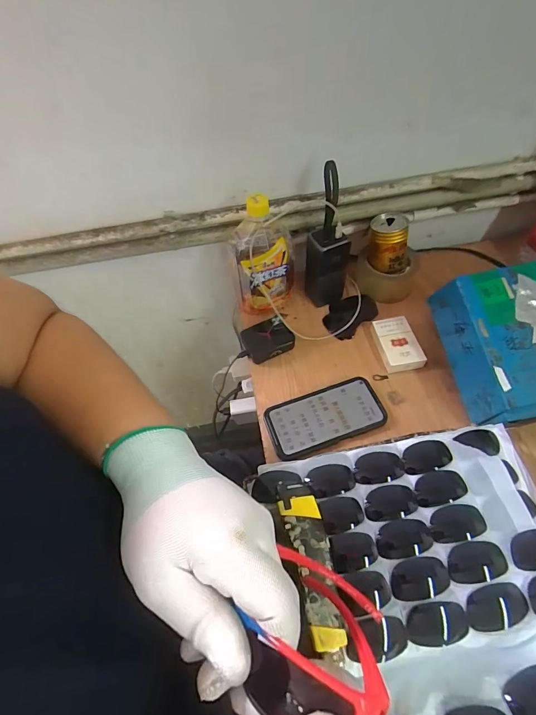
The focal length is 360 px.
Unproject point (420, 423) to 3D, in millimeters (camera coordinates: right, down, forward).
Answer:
(215, 92, 506)

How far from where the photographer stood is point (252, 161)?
0.52 meters

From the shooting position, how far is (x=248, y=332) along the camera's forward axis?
1.913 ft

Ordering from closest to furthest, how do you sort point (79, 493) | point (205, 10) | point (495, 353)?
point (79, 493) → point (205, 10) → point (495, 353)

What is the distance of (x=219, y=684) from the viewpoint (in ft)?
0.59

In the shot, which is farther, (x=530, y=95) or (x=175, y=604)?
(x=530, y=95)

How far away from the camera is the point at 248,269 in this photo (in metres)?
0.53

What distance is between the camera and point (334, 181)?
20.94 inches

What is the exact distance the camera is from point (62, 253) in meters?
0.55

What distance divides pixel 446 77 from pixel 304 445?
1.655ft

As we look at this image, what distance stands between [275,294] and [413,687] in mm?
496

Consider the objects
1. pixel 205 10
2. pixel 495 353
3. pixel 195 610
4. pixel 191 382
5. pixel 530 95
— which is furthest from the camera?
pixel 191 382

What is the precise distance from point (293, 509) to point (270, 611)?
0.20m

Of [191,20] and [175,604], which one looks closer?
[175,604]

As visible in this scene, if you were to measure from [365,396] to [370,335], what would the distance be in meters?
0.12

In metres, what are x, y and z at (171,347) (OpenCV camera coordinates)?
(-0.231, -0.025, 0.857)

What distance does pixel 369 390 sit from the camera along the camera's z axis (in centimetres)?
53.6

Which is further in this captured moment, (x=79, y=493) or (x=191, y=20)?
(x=191, y=20)

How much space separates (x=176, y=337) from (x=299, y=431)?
17.44 inches

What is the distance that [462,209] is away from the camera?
643 mm

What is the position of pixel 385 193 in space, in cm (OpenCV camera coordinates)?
(19.0, -26.6, 58.2)

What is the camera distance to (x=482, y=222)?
696 mm

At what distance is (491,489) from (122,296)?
65.9cm
